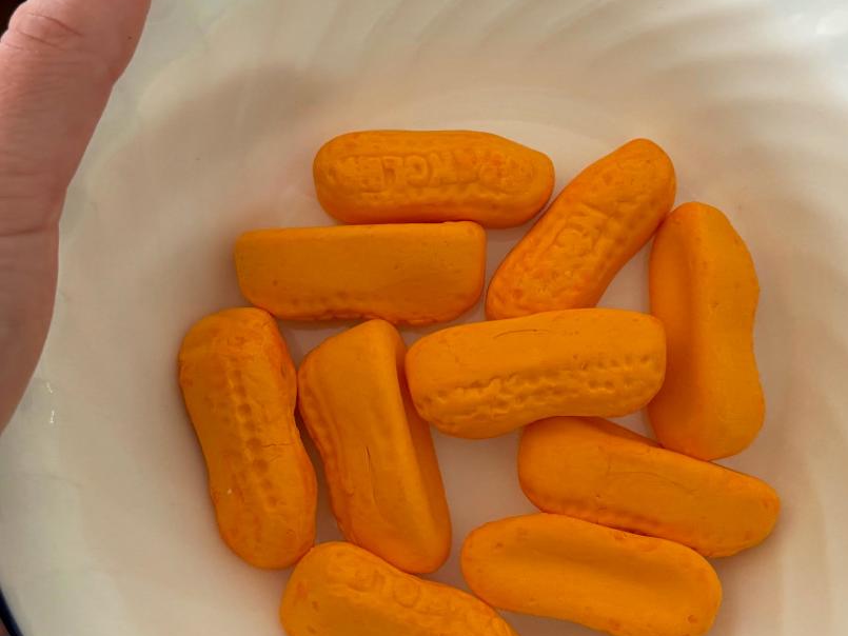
Prompt: Estimate the camera's range to the orange peanut-shaped candy located at 644,485. (in inches)
Response: 11.3 in

Prompt: Roughly how long would you say the orange peanut-shaped candy located at 644,485 is in inches?
Response: 1.9 in

